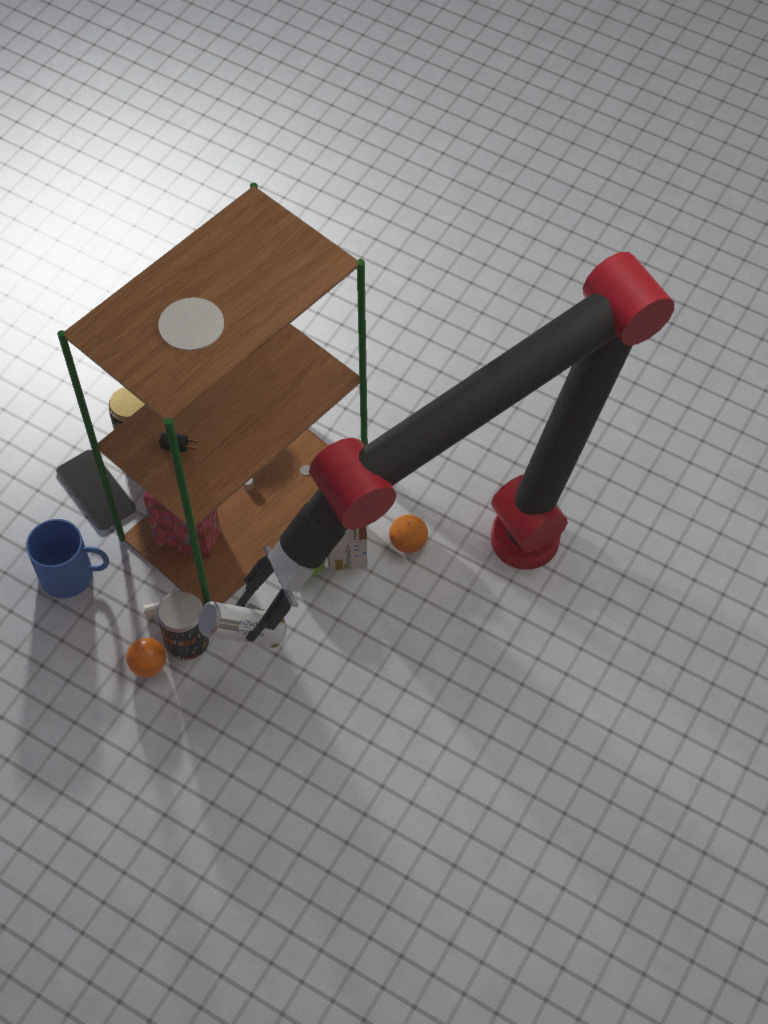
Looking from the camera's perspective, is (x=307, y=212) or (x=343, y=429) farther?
(x=307, y=212)

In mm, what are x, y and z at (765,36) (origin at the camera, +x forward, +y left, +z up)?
(3237, -817, 1019)

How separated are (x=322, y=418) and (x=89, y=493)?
435 millimetres

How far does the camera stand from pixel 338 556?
252.0 cm

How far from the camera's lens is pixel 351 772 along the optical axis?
2377mm

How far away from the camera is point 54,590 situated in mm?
2514

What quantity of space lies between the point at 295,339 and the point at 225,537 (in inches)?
14.70

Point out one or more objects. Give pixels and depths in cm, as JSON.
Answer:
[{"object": "mug", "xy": [62, 558], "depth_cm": 257.1}, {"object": "coaster", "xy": [191, 324], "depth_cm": 210.9}]

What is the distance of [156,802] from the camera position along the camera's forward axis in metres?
2.351

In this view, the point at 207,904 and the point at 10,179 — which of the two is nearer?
the point at 207,904

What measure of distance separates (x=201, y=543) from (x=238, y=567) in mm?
79

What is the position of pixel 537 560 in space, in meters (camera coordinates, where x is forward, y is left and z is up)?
(2.538, -0.258, -0.081)

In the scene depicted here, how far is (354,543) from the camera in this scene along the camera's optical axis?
8.175ft

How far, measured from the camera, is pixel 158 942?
2239 mm

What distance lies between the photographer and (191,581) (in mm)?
2545

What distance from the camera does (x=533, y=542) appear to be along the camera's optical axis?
249.2 centimetres

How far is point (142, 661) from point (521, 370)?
2.583 feet

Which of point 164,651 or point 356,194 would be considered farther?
point 356,194
